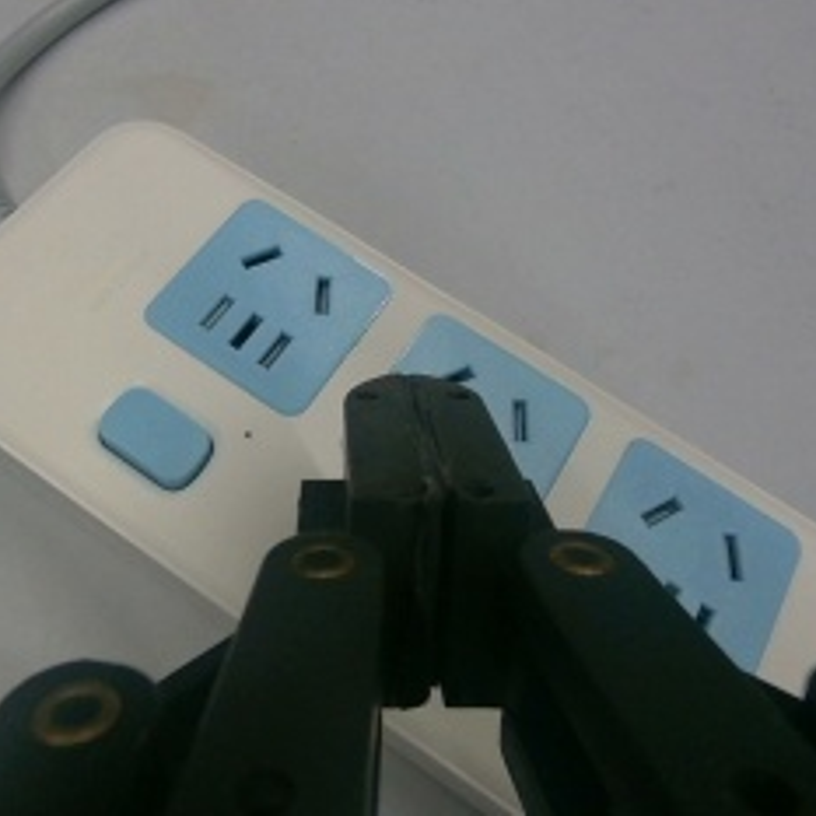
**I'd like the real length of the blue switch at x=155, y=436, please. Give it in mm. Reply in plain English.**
Judging from the image, the blue switch at x=155, y=436 is about 18 mm long.

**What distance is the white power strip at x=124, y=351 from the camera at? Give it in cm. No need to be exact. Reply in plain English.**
Looking through the camera, the white power strip at x=124, y=351 is about 13 cm away.

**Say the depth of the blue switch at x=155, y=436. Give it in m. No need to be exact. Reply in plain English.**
The estimated depth of the blue switch at x=155, y=436 from the camera is 0.12 m.

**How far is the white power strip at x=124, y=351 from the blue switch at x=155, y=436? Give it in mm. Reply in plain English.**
A string stretched from the white power strip at x=124, y=351 to the blue switch at x=155, y=436 would measure 17 mm.

